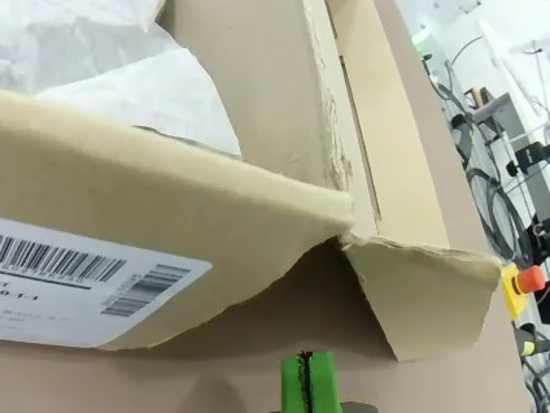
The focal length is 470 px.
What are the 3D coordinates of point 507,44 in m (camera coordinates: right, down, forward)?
(0.652, -0.463, 1.167)

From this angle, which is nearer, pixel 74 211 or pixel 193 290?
pixel 74 211

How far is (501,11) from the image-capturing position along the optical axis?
2.21 meters

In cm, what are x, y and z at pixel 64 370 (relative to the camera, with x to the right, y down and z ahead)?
(-7.3, 5.6, 14.5)

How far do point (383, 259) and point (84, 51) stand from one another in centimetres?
8.6

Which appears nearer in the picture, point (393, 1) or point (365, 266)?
point (365, 266)

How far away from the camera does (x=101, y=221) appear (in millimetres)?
67

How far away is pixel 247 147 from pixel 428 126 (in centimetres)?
38.3

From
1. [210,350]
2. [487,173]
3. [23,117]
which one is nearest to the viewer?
[23,117]

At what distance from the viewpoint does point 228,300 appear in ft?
0.33

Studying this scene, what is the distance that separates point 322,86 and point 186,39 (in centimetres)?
8.3

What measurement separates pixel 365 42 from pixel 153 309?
33.9 centimetres

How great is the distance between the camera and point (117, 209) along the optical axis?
0.07 m

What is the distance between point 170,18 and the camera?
18.1 centimetres

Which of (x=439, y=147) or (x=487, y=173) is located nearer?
(x=439, y=147)

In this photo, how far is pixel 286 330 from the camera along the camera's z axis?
22.0 cm

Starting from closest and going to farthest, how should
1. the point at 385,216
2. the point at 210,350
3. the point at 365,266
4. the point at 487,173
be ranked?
the point at 365,266, the point at 210,350, the point at 385,216, the point at 487,173

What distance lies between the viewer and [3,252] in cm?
7.0

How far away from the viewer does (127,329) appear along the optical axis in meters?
0.11

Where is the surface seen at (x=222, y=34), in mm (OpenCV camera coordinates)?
(-16, -54, 140)

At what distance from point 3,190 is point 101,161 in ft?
0.05

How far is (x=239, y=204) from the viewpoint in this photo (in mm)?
69
